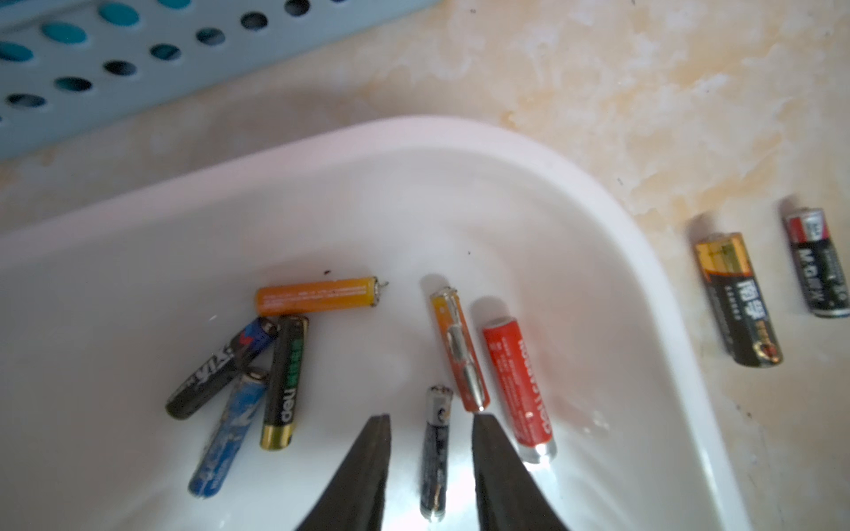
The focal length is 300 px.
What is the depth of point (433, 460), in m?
0.11
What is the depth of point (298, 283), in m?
0.12
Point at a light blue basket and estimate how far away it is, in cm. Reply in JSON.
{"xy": [95, 61], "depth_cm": 8.9}
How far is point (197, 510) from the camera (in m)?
0.11
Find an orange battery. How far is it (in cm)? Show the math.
Location: (355, 292)
Edge pixels: (255, 303), (380, 290)
Span in pixels = √((380 − 255)² + (303 − 290)²) = 126 px
Real span ≈ 4.6 cm
Depth = focal length × real span ÷ span in pixels = 300 × 4.6 ÷ 126 = 11.0 cm
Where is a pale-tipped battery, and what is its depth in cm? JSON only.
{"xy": [279, 421], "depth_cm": 10.6}
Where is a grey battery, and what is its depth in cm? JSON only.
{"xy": [438, 399], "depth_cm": 11.4}
